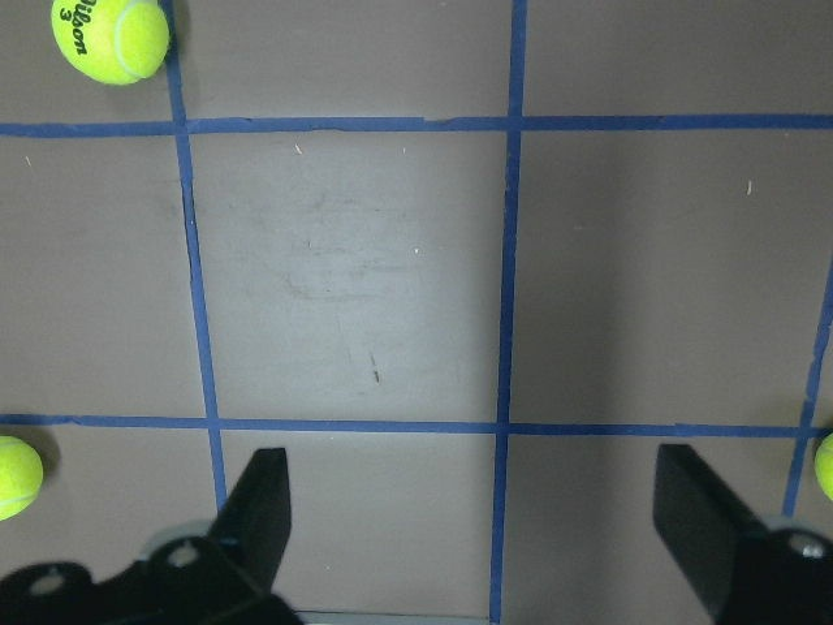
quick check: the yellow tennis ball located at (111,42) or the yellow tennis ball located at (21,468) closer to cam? The yellow tennis ball located at (111,42).
